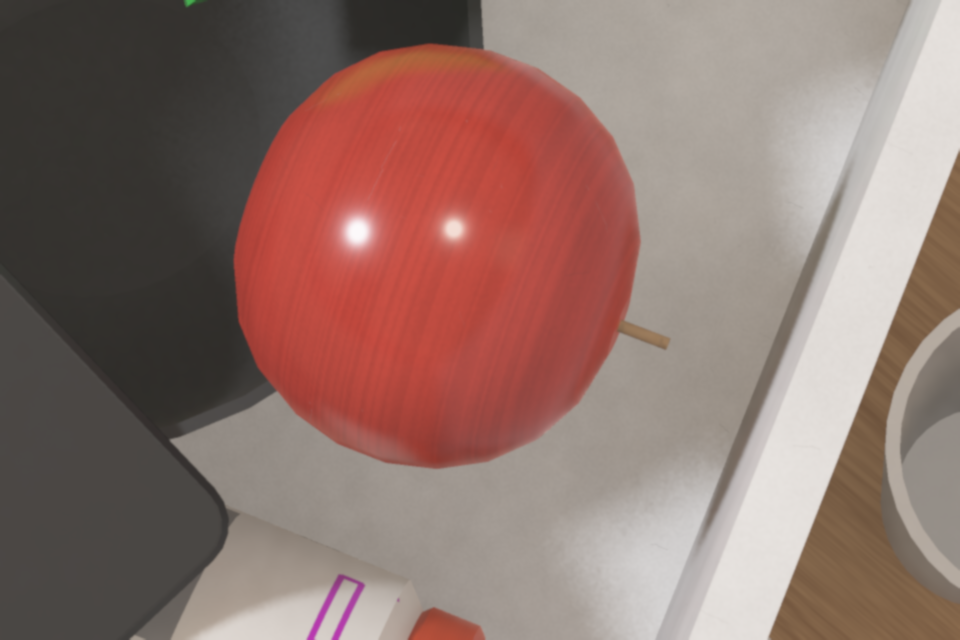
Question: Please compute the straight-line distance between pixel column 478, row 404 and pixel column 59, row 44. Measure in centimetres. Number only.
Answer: 18.9

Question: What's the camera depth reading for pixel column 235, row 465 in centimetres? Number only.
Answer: 80.6

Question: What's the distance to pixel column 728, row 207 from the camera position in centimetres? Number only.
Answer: 81.6

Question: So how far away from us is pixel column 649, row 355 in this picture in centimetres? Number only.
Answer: 81.0

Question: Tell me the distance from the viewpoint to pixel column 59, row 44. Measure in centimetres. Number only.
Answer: 79.2

